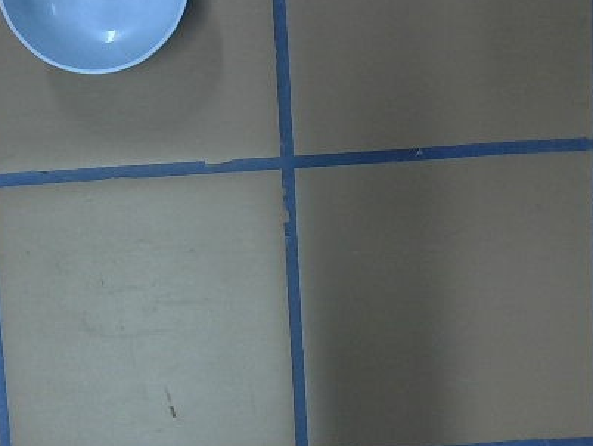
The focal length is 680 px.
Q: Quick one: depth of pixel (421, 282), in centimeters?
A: 54.7 centimeters
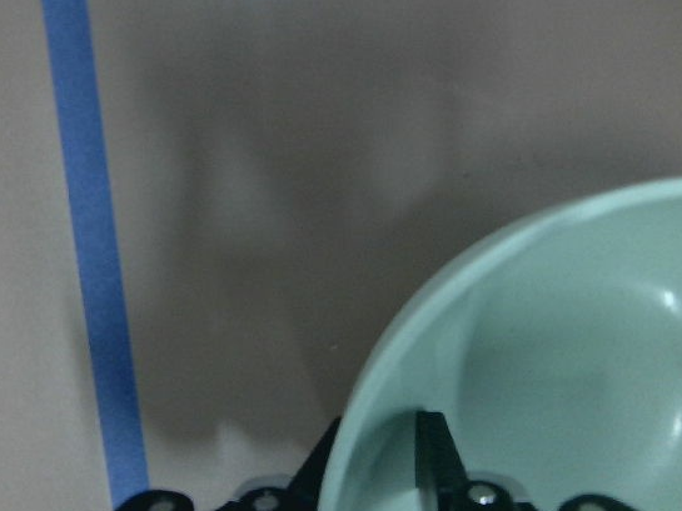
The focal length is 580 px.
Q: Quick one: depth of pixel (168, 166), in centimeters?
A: 14.3 centimeters
